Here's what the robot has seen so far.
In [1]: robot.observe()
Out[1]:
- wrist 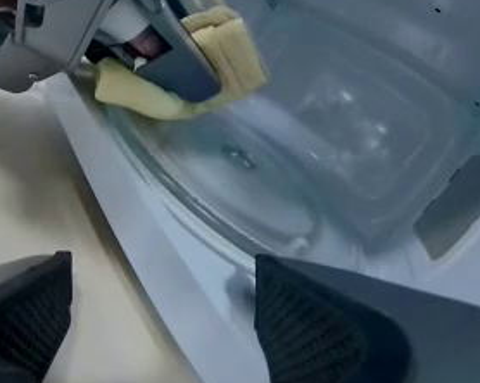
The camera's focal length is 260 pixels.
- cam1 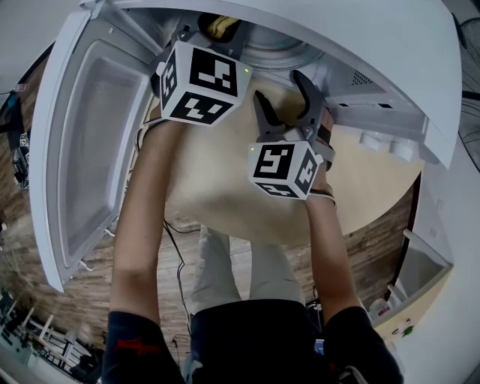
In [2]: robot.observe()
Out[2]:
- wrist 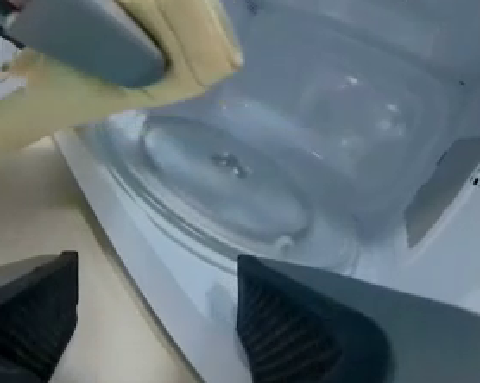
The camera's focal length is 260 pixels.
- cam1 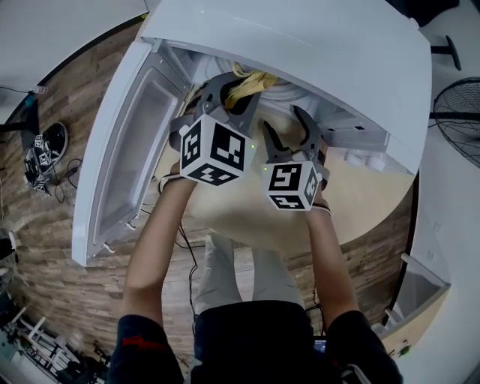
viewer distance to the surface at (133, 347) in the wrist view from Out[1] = 112mm
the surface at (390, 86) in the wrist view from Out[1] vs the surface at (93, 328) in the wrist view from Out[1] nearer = The surface at (93, 328) in the wrist view from Out[1]
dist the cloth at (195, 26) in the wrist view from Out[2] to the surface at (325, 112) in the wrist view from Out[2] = 253mm
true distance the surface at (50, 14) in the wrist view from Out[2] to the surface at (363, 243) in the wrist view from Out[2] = 285mm
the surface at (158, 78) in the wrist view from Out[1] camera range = 132mm
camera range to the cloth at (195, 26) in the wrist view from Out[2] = 110mm
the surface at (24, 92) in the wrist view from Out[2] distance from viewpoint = 107mm
